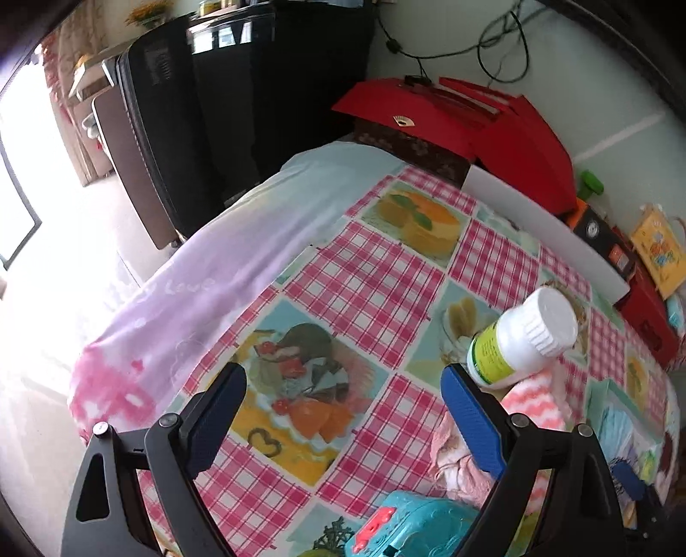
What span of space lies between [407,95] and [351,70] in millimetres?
161

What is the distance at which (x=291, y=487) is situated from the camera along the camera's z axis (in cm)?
15.5

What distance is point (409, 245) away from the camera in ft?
0.926

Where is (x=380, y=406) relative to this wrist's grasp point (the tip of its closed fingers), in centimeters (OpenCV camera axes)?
(3.1, 5.5, 6.5)

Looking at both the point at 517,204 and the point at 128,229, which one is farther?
the point at 128,229

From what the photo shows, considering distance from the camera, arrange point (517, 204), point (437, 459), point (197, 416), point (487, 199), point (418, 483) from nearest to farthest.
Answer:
point (197, 416), point (437, 459), point (418, 483), point (517, 204), point (487, 199)

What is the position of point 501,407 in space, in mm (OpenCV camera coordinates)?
(56, 39, 74)

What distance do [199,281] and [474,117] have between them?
22.01 inches

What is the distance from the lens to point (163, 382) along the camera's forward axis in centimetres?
17.9

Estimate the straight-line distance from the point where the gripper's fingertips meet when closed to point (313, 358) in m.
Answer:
0.081

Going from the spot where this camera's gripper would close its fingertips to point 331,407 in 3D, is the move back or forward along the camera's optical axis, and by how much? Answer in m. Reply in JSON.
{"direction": "forward", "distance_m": 0.060}

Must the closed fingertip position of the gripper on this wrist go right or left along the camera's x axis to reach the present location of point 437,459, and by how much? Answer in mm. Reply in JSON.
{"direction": "right", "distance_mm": 64}

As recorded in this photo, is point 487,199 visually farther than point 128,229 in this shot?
No

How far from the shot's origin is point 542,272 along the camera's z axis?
288 mm

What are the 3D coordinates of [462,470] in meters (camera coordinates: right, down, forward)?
(0.072, 0.105, 0.119)

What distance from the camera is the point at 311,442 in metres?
0.173

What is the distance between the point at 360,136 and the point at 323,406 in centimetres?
60.8

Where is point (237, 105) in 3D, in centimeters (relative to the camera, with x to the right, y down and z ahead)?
(-24.3, -44.3, 46.2)

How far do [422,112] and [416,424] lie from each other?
518 mm

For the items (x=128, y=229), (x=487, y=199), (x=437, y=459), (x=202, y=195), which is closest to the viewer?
(x=437, y=459)

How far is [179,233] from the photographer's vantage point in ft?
1.772

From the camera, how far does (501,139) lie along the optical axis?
0.310 meters

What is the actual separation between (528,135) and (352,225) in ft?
1.141

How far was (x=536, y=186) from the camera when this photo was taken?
31.7 cm

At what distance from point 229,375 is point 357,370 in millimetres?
131

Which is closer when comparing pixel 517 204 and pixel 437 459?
pixel 437 459

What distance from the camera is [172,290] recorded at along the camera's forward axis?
22.5 centimetres
